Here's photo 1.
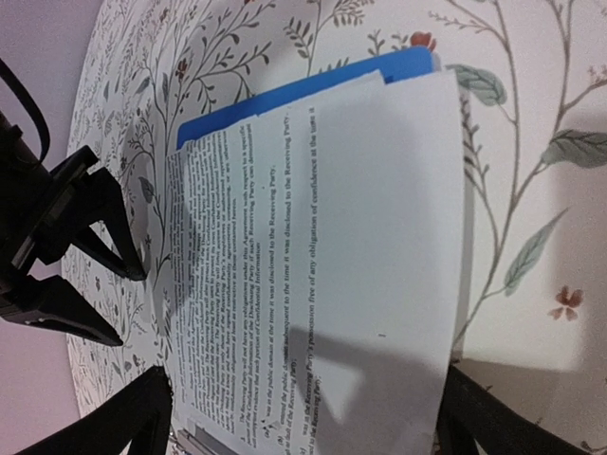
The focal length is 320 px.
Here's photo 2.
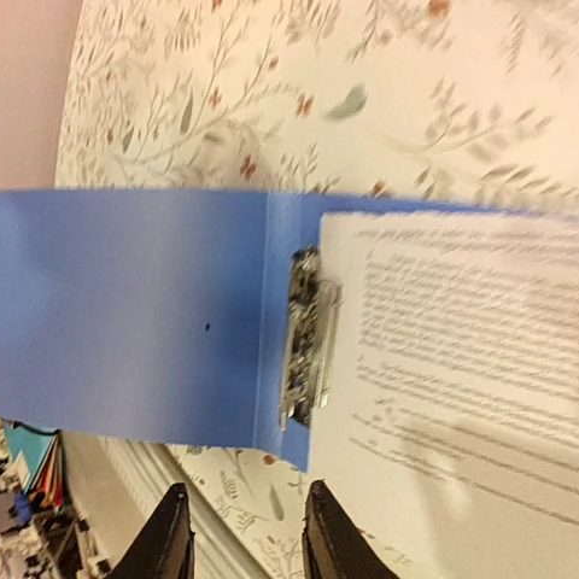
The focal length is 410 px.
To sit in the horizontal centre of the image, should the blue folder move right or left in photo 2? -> right
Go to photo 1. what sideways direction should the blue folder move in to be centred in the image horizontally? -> left
